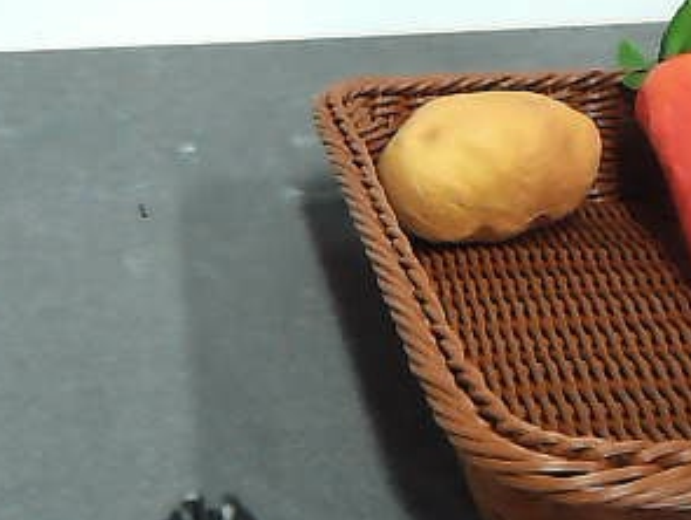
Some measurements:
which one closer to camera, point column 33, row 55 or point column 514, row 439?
Point column 514, row 439
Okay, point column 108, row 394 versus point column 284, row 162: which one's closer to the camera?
Point column 108, row 394
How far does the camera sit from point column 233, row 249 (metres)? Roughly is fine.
Roughly 0.48 m
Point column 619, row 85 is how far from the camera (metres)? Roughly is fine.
Roughly 0.52 m
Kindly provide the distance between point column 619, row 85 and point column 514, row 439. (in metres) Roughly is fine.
Roughly 0.30 m
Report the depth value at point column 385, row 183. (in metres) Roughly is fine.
Roughly 0.45 m
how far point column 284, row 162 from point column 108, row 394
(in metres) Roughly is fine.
Roughly 0.23 m
